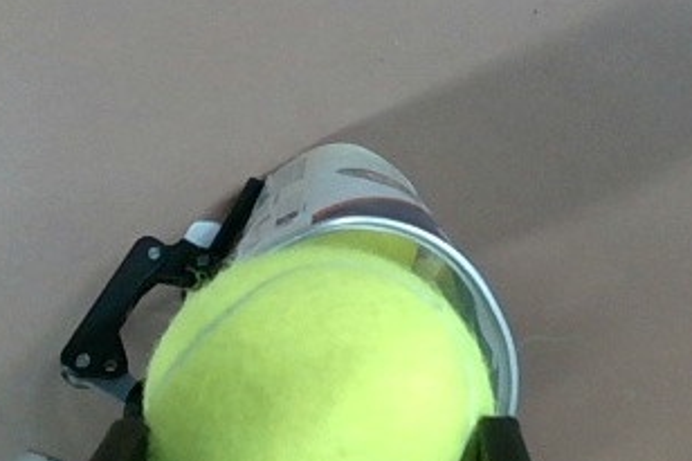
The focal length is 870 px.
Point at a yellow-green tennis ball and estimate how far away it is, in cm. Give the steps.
Position in the image: (317, 387)
Edge pixels: (149, 441), (468, 441)
Span in pixels = 468 - 149 = 319 px
Physical span ≈ 5.5 cm
Depth = focal length · physical span / span in pixels = 870 · 5.5 / 319 = 15.0 cm
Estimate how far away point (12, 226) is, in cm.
39.5
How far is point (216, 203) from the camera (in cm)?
39.8
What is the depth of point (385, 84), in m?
0.396
